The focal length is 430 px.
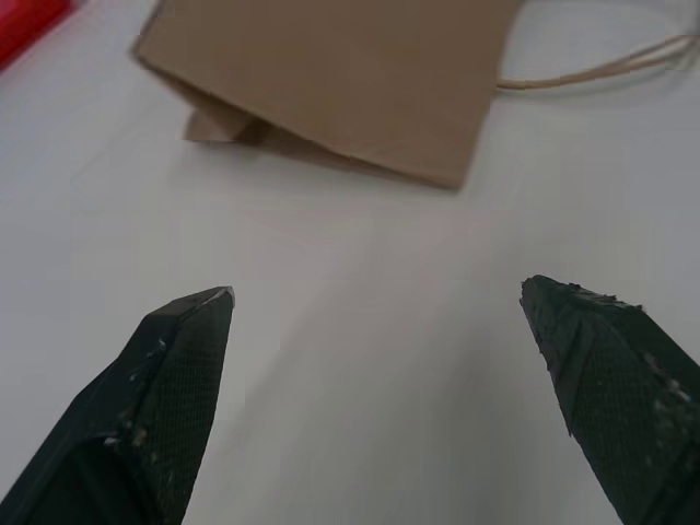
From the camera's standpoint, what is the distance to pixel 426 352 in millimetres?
155

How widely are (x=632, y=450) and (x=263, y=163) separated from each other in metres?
0.214

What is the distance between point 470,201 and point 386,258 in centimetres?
4.5

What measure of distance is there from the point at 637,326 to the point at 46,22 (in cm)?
52.8

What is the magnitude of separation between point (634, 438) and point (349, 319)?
0.121m

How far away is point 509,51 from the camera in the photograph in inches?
8.88

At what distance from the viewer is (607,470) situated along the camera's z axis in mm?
73

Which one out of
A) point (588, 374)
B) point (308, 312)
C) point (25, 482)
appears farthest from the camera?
point (308, 312)

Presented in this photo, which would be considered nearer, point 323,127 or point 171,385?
point 171,385

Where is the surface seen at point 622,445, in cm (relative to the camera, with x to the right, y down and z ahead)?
(4.3, 2.9, 6.8)

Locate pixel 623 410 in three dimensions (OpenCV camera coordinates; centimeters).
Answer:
(4.3, 2.3, 6.8)

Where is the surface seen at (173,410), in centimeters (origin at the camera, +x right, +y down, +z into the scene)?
(-2.8, 2.3, 6.8)

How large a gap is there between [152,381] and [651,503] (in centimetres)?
7.4

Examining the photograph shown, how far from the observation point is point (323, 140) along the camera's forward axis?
191mm

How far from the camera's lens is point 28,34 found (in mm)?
399

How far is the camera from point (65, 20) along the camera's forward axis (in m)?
0.419

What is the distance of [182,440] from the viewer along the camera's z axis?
0.070 m

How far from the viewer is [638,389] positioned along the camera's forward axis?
6.4cm

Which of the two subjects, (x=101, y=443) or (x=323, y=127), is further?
(x=323, y=127)

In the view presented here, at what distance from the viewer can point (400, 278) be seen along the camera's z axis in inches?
7.15

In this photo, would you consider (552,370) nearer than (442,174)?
Yes

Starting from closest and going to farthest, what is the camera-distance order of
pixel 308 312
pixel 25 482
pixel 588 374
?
pixel 25 482
pixel 588 374
pixel 308 312
